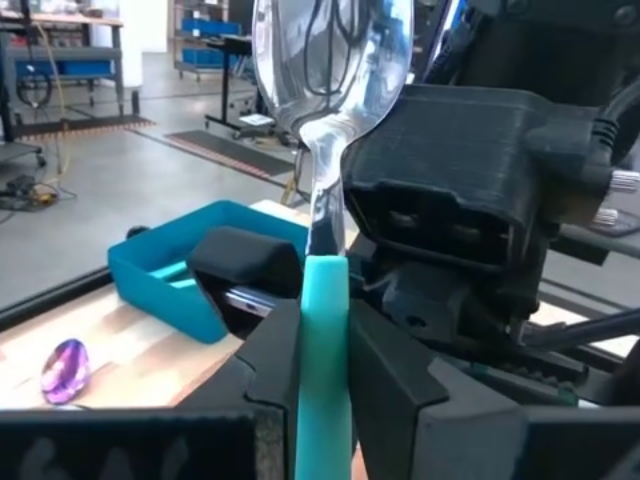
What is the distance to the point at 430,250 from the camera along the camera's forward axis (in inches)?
5.20

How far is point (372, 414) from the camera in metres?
0.08

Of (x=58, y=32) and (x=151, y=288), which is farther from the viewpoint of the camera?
(x=58, y=32)

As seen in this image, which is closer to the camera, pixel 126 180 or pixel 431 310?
pixel 431 310

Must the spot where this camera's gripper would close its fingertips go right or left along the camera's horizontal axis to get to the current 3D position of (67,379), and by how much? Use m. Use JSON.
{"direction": "left", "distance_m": 0.247}

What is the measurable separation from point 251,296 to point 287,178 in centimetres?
357.6

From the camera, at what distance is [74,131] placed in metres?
3.97

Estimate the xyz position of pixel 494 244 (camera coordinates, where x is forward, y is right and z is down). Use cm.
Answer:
(11.6, 4.5, 0.1)

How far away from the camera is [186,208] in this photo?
2.86 metres

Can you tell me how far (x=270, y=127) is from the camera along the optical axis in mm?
4599

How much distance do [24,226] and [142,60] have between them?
3495 millimetres

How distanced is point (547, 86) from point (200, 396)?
14.1 cm

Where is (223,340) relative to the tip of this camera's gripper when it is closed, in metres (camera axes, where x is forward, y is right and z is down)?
(0.400, -0.117, 0.101)

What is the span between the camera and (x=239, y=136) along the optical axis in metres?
4.57

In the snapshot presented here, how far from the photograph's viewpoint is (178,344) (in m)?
0.49

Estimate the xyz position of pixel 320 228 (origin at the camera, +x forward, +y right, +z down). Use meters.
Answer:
(0.101, 0.000, -0.003)

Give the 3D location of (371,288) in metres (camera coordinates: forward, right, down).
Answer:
(0.146, 0.017, 0.016)

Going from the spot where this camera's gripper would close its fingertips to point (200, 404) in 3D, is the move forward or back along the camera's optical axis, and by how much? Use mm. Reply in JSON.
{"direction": "back", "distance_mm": 53}

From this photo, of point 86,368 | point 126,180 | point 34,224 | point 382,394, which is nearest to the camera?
point 382,394

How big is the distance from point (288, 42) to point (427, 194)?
2.01 inches

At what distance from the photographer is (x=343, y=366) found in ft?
0.32

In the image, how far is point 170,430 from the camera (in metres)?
0.03

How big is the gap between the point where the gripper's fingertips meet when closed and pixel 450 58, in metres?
0.11

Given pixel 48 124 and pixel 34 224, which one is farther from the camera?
pixel 48 124

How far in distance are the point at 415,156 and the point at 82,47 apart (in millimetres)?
4693

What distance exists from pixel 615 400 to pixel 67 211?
9.751ft

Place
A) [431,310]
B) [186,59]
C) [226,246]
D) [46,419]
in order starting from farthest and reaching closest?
[186,59]
[226,246]
[431,310]
[46,419]
